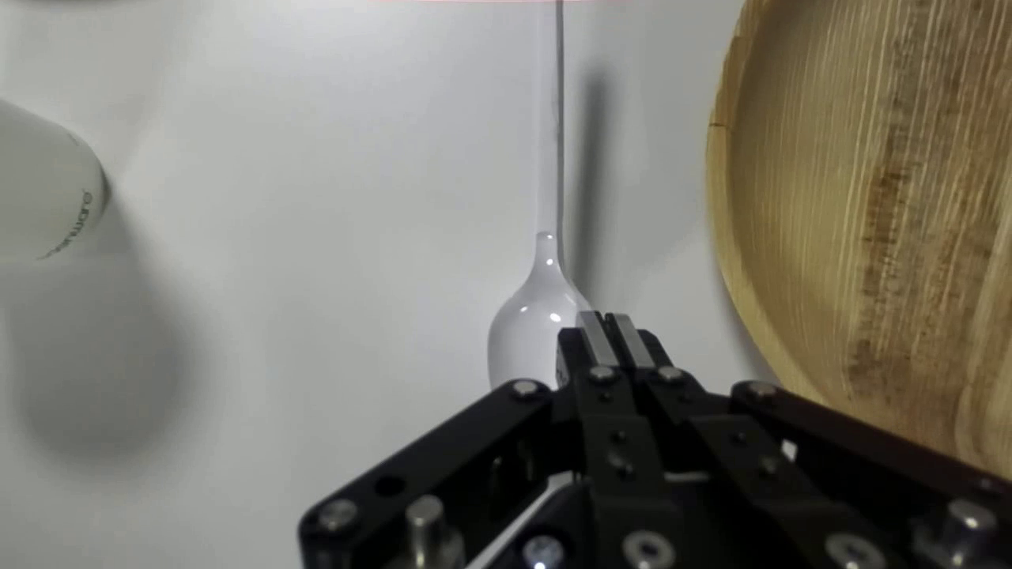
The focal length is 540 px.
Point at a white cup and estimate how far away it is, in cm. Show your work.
Pixel: (47, 189)
Edge pixels: (54, 123), (54, 254)
Apparent span = 254 − 123 = 131 px
Real span ≈ 4.7 cm
Depth = focal length × real span / apparent span = 540 × 4.7 / 131 = 19.4 cm
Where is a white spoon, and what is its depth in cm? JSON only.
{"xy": [526, 341], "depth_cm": 18.3}
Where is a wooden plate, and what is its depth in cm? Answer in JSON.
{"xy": [829, 237], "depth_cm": 18.8}
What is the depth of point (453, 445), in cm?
10.0
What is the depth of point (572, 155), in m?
0.196
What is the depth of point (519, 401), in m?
0.115
